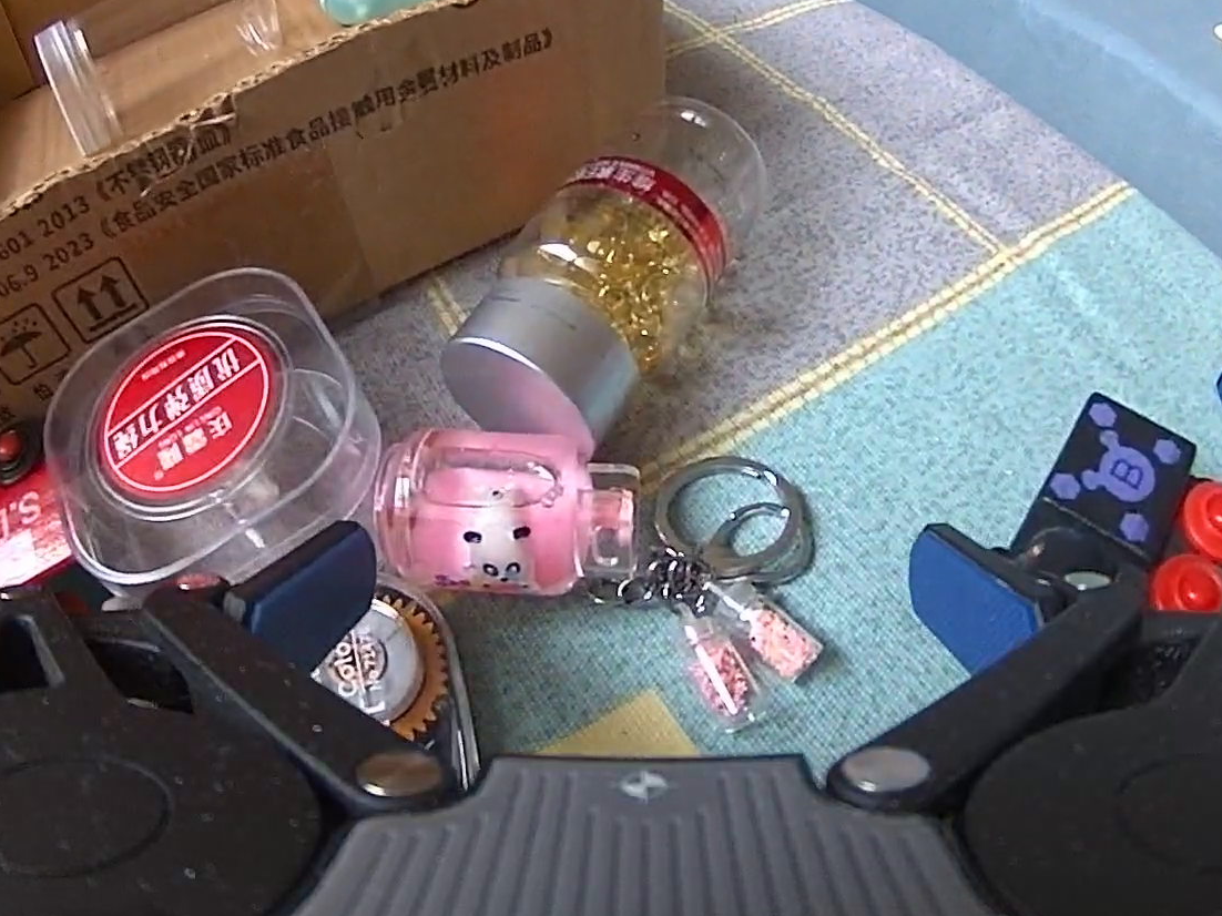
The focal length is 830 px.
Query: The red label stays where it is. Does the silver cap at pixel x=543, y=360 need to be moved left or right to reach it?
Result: left
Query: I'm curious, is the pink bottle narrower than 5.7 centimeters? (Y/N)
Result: Y
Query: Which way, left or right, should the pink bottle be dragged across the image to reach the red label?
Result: left
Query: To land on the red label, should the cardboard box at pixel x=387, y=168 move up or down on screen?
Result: down
